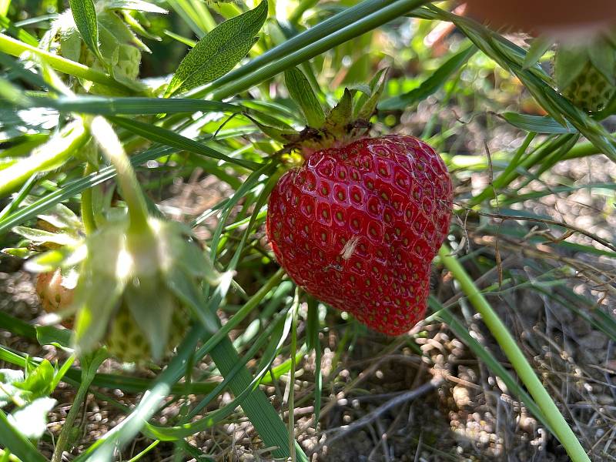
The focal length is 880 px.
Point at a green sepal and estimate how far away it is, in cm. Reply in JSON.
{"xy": [102, 282], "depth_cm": 11.2}
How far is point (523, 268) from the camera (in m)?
0.21
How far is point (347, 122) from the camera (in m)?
0.16
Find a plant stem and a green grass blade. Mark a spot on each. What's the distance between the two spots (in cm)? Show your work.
Plant stem: at (122, 174), depth ≈ 11.0 cm
Green grass blade: at (128, 105), depth ≈ 12.8 cm
Gap in the image plane ≈ 1.2 cm
Depth gap = 12.8 - 11.0 = 1.8 cm
Total distance = √(gap in the image plane² + depth gap²) = √(1.2² + 1.8²) = 2.2 cm
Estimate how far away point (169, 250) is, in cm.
11.3
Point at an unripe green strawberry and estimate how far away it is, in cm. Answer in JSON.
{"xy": [135, 339], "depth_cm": 11.7}
